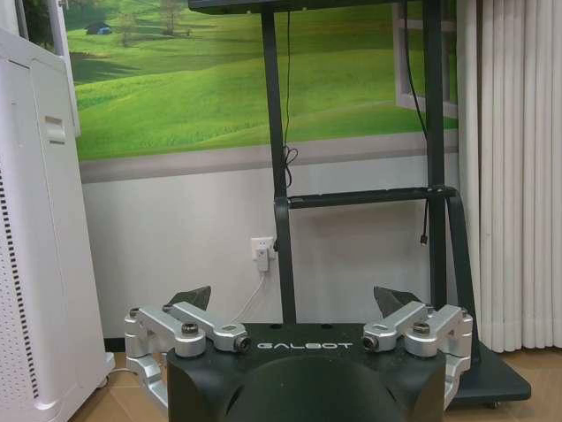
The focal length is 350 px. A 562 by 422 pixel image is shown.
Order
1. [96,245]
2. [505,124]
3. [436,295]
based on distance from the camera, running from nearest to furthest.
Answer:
[505,124]
[436,295]
[96,245]

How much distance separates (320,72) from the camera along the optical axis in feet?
4.01

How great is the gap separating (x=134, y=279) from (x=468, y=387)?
117.0cm

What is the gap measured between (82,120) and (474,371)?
152.8 cm

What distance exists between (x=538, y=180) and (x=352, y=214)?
0.59m

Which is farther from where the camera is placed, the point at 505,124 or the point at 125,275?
the point at 125,275

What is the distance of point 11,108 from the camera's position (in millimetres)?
794

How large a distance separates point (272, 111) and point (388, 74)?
44.6cm

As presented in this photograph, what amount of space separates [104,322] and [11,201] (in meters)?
0.74

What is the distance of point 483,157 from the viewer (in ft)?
3.61

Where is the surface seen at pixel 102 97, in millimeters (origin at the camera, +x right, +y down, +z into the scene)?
(-660, -417, 1260)

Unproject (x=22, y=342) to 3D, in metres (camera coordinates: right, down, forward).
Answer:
(-0.626, 0.319, 0.818)

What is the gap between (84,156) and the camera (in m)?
1.29

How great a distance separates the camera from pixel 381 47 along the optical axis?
3.957 feet

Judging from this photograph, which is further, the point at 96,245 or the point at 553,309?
the point at 96,245

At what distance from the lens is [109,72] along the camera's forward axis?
1249 mm

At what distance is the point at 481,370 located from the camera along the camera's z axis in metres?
0.97

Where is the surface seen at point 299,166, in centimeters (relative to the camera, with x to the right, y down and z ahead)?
(6.8, -16.1, 126.9)

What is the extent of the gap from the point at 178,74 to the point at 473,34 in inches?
38.56

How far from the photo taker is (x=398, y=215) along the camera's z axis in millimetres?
1277

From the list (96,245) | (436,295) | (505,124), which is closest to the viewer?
(505,124)

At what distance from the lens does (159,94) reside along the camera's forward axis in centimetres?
125.2
